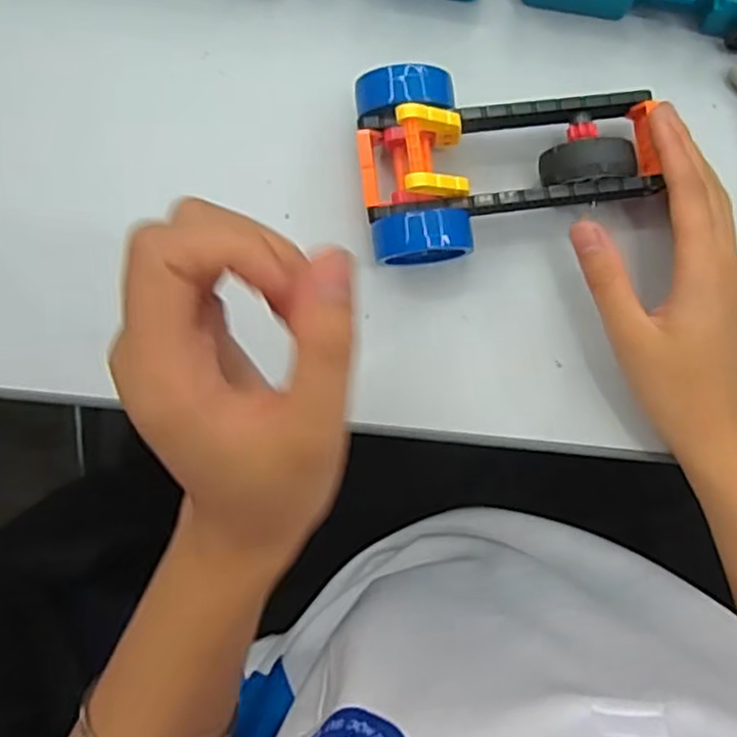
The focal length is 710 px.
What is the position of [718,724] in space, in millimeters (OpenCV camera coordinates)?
(124, 123, 249)

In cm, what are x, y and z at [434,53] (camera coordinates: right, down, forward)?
(3.8, -17.5, 37.2)

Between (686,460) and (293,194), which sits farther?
(293,194)

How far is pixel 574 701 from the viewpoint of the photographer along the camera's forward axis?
26.1cm

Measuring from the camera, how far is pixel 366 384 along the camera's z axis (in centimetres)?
37.8

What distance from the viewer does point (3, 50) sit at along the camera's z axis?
39.0 centimetres

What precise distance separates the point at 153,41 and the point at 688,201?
29.2cm

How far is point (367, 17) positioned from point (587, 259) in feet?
0.601

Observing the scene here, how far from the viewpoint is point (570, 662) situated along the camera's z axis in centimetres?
29.0

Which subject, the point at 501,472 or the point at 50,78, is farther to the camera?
the point at 501,472

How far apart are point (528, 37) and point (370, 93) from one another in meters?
0.103

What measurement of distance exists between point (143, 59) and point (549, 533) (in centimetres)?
36.5

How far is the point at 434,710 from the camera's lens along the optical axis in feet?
0.837

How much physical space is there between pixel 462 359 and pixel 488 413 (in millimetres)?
32

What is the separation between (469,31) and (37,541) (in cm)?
55.2

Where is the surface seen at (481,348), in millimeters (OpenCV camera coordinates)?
(64, -13, 379)

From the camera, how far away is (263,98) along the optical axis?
0.385m

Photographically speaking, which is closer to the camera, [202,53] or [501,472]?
[202,53]

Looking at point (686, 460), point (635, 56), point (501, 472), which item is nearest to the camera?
point (686, 460)

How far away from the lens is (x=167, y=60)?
0.388m

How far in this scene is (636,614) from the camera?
0.342 m

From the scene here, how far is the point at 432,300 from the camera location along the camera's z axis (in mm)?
378

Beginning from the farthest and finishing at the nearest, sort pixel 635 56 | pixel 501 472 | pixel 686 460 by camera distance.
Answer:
pixel 501 472 → pixel 635 56 → pixel 686 460
